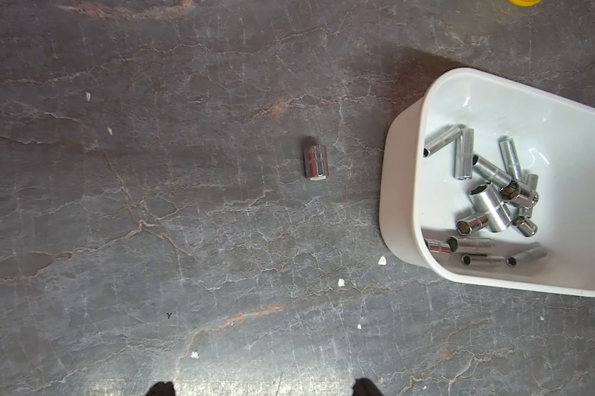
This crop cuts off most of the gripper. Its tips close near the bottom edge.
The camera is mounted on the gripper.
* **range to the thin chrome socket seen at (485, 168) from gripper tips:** 33.5 cm
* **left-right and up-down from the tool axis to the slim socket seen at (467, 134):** 21.2 cm to the right and 2.5 cm up
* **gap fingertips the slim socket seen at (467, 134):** 33.1 cm
